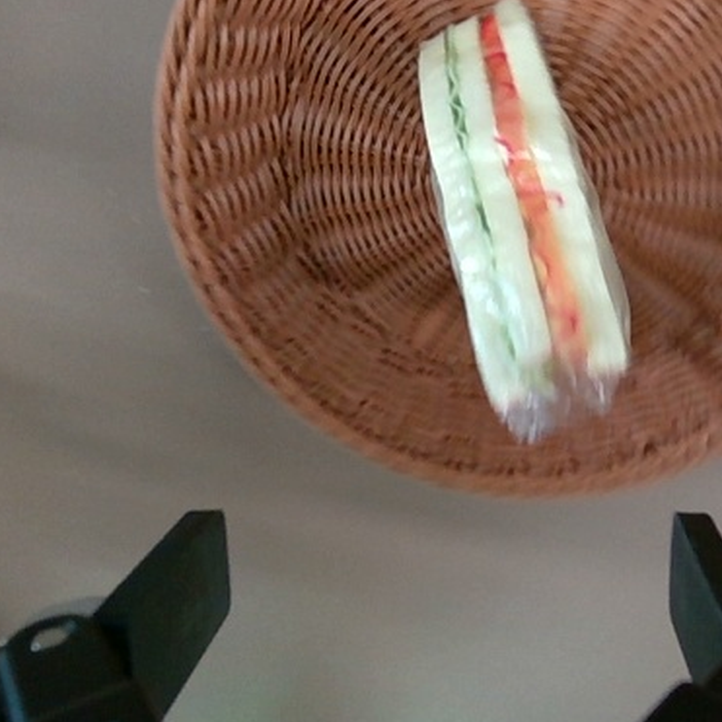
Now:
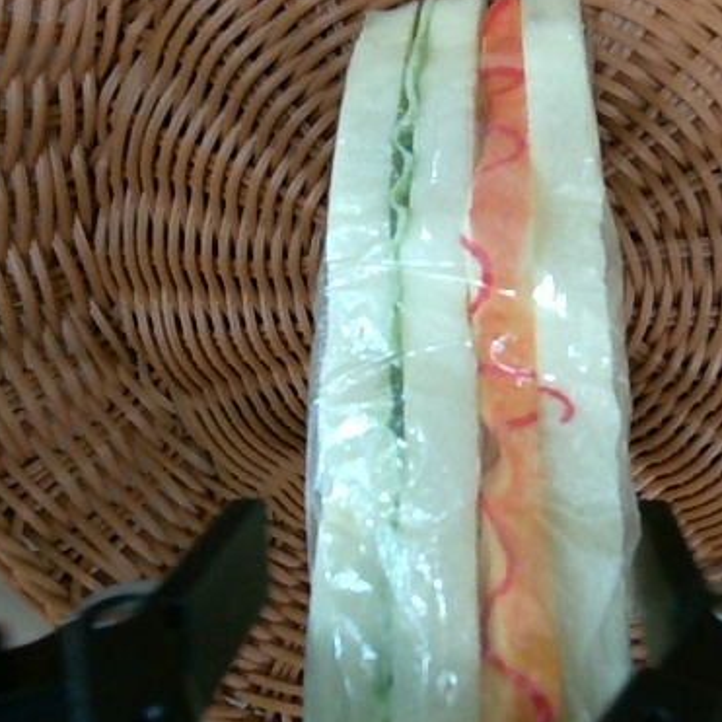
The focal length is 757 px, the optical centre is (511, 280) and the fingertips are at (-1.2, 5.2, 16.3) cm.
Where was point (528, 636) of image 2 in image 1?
[562, 294]
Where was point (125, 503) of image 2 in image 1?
[344, 360]
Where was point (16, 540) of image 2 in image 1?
[294, 383]
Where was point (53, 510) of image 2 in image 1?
[308, 365]
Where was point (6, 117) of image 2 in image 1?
[244, 148]
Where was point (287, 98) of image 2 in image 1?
[385, 100]
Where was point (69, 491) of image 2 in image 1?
[313, 355]
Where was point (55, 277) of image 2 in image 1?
[278, 235]
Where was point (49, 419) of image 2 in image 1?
[293, 317]
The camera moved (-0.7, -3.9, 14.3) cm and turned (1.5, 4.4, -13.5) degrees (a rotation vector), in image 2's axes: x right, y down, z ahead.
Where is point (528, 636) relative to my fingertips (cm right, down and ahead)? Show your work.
In image 1: (562, 294)
Lens distortion: small
Corrected for the turn = (562, 294) rotated by (-1.5, -4.4, 13.5) degrees = (497, 318)
Parallax in y = 318 - 636 = -318 px
Pixels from centre = 318 - 280 = 38 px
Depth = (focal length * move down - pixels from centre * move ahead) / parallax = (757 * (-3.9) - 38 * 14.3) / (-318) = (-2952.3 - 543.4) / (-318) = -3495.7 / (-318) = 11.0 cm
Right of the camera = (x - centre x) * depth / focal length = (528 - 511) * 11.0 / 757 = 0.2 cm
Down from the camera = (y - centre y) * depth / focal length = (636 - 280) * 11.0 / 757 = 5.2 cm
Offset = (right, down, depth) - fingertips = (0.2, 5.2, 11.0) - (-1.2, 5.2, 16.3) = (1.4, 0.0, -5.3) cm
Between the fingers? no
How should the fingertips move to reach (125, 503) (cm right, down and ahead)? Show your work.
In image 1: (344, 360)
Lens distortion: small
Corrected for the turn = (344, 360) rotated by (-1.5, -4.4, 13.5) degrees = (265, 333)
Parallax in y = 333 - 503 = -170 px
Pixels from centre = 333 - 280 = 53 px
Depth = (focal length * move down - pixels from centre * move ahead) / parallax = (757 * (-3.9) - 53 * 14.3) / (-170) = (-2952.3 - 757.9) / (-170) = -3710.2 / (-170) = 21.8 cm
Right of the camera = (x - centre x) * depth / focal length = (125 - 511) * 21.8 / 757 = -11.1 cm
Down from the camera = (y - centre y) * depth / focal length = (503 - 280) * 21.8 / 757 = 6.4 cm
Offset = (right, down, depth) - fingertips = (-11.1, 6.4, 21.8) - (-1.2, 5.2, 16.3) = (-9.9, 1.2, 5.5) cm
Between the fingers? no
